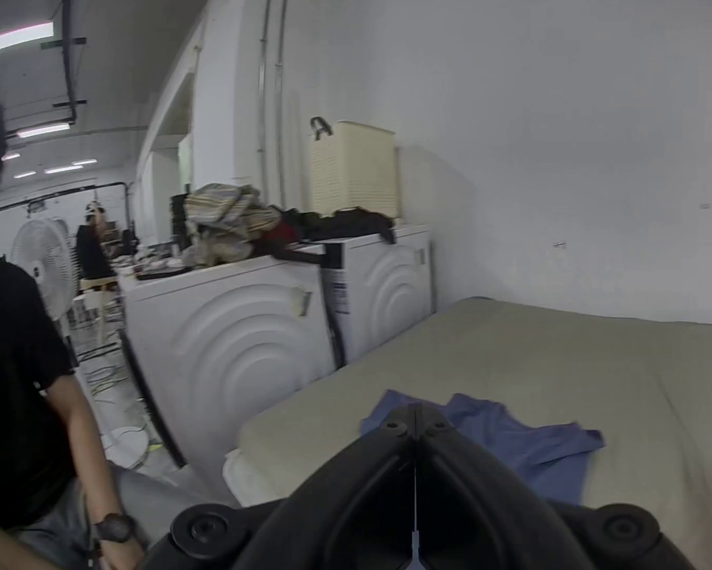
1. Which of the spot at column 510, row 351 and the spot at column 418, row 246 is the camera farther from?
The spot at column 418, row 246.
2. Which of the spot at column 270, row 271 and the spot at column 516, row 459 is the camera farther from?
The spot at column 270, row 271.
3. Which of the spot at column 466, row 209 and the spot at column 415, row 387 is the camera farther from?
The spot at column 466, row 209.
